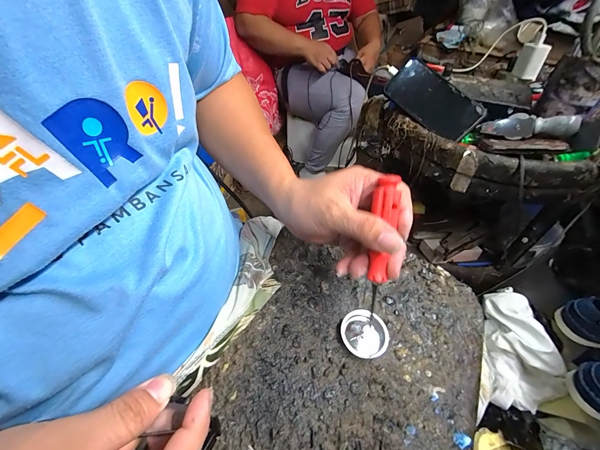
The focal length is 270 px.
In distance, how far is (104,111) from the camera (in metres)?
0.158

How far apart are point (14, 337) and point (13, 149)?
0.101 metres

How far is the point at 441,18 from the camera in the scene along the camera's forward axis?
121.4cm

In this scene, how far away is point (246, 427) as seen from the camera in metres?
0.219

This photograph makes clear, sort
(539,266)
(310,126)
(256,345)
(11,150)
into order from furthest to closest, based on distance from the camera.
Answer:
(310,126), (539,266), (256,345), (11,150)

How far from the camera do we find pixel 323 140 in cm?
105.9

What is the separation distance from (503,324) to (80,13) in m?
0.724

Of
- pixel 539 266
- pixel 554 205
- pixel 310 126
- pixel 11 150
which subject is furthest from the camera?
pixel 310 126

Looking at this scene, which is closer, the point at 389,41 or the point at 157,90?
the point at 157,90

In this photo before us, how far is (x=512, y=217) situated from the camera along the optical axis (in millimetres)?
571

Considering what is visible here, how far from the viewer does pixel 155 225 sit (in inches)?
7.79

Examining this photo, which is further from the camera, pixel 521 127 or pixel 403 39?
pixel 403 39

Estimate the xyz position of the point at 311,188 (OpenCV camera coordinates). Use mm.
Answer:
(10, -35, 258)

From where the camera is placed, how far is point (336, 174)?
251 mm

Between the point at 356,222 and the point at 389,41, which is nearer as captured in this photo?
the point at 356,222

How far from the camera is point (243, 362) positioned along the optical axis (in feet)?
0.822

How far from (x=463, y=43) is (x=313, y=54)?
61.6 cm

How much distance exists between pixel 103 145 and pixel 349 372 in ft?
0.865

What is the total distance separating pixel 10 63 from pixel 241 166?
202mm

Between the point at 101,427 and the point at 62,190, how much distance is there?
12.2 centimetres

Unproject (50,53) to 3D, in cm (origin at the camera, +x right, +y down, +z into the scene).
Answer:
(-12.1, -8.3, 13.2)

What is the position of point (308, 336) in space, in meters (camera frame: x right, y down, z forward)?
(0.008, 0.112, 0.273)

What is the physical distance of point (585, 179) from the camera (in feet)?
1.231
